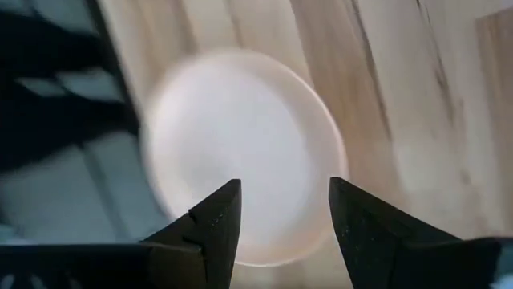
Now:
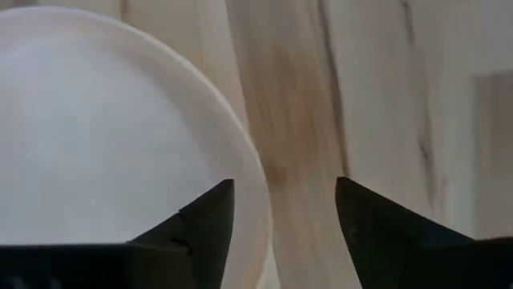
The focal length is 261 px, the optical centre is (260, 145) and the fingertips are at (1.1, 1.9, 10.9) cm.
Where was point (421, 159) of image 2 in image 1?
[437, 86]
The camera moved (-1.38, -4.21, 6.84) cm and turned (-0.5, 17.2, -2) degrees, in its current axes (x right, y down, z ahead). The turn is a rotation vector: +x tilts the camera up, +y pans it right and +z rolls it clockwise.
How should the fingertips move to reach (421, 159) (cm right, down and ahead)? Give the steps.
Match in image 1: (437, 86)
Lens distortion: small
Corrected for the turn = (437, 86) rotated by (0.5, -17.2, 2) degrees = (341, 96)
Parallax in x = 341 - 421 = -80 px
Pixels from centre = 341 - 260 = 81 px
Depth = (focal length * move right - pixels from centre * move ahead) / parallax = (261 * (-1.38) - 81 * 6.84) / (-80) = (-360.18 - 554.04) / (-80) = -914.22 / (-80) = 11.4 cm
Right of the camera = (x - centre x) * depth / focal length = (421 - 260) * 11.4 / 261 = 7.0 cm
Down from the camera = (y - centre y) * depth / focal length = (159 - 145) * 11.4 / 261 = 0.6 cm
Offset = (right, down, depth) - fingertips = (7.0, 0.6, 11.4) - (1.1, 1.9, 10.9) = (5.9, -1.3, 0.5) cm
Is that point where the fingertips would close? no
